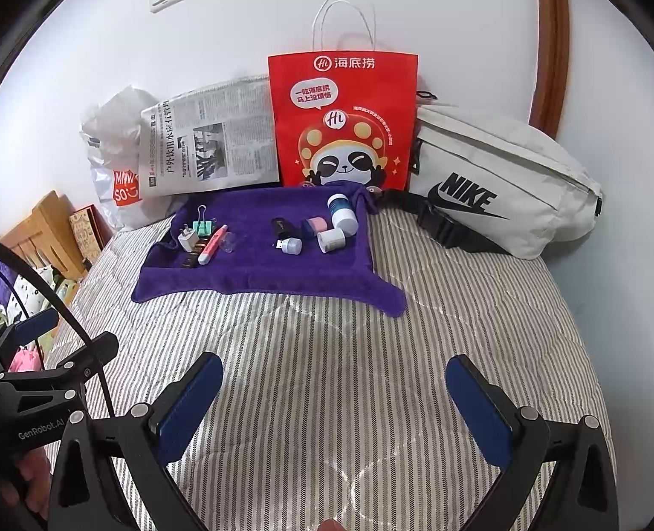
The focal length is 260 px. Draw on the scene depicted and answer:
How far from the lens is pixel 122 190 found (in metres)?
0.382

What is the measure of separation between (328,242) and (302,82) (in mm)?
258

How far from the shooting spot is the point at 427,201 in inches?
15.34

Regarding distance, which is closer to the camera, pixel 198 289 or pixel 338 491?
pixel 338 491

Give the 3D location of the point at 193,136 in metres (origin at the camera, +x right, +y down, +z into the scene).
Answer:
(-0.244, -0.238, 0.393)

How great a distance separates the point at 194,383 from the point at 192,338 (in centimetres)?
24.0

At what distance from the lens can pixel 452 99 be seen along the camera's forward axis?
1.296 feet

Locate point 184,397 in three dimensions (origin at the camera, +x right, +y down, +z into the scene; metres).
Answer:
(-0.049, 0.044, 0.071)

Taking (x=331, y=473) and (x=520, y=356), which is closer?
(x=331, y=473)

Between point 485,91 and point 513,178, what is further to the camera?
point 485,91

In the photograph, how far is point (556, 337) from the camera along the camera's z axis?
0.242m

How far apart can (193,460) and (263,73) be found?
0.597m

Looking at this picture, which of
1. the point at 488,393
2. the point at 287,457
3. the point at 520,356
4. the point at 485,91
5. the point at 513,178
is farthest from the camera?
the point at 485,91

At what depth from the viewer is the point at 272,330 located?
289 mm

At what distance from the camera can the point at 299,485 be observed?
16.7cm

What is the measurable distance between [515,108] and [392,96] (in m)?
0.315

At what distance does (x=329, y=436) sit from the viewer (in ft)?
0.661

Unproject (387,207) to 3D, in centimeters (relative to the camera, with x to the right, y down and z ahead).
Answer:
(10.8, -10.5, 45.3)

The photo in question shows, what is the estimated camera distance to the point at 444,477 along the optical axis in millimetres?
159

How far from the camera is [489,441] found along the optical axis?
59mm

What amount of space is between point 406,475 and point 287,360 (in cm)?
16.8

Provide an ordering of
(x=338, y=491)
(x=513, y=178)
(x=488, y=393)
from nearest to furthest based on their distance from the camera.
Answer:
1. (x=488, y=393)
2. (x=338, y=491)
3. (x=513, y=178)

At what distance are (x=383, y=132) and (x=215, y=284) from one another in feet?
1.127
